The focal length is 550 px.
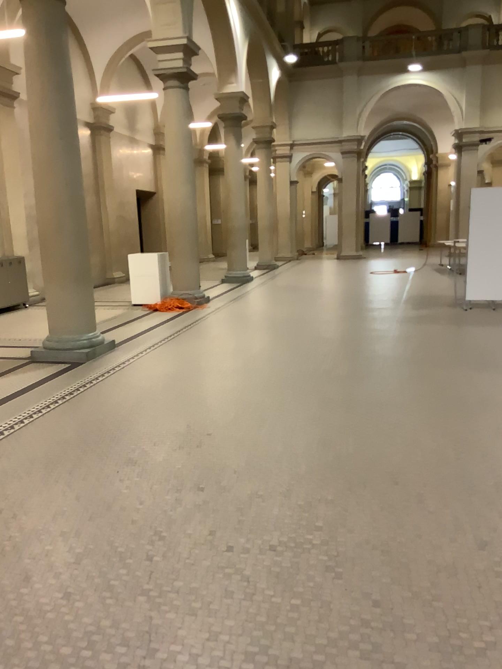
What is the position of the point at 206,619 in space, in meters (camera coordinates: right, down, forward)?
(-0.17, 1.13, 2.14)

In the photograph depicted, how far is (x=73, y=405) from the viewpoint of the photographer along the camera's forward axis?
4.75 metres

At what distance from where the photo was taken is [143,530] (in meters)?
2.77

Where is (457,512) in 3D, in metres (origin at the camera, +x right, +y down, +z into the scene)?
(1.06, 0.95, 2.83)

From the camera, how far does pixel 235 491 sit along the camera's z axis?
315cm

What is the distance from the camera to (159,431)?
4.12m

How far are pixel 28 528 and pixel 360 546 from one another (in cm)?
167

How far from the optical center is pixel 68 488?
10.6 feet

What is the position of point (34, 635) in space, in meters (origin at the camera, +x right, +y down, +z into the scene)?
(-0.82, 1.16, 2.09)

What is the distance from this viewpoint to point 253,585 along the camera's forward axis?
2326 millimetres

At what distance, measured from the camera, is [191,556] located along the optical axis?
254 cm

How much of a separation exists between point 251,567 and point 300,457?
118cm

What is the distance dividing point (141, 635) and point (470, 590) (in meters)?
1.32

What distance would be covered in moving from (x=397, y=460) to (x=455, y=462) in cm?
34

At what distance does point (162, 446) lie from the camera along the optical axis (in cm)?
383

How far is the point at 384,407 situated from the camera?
174 inches
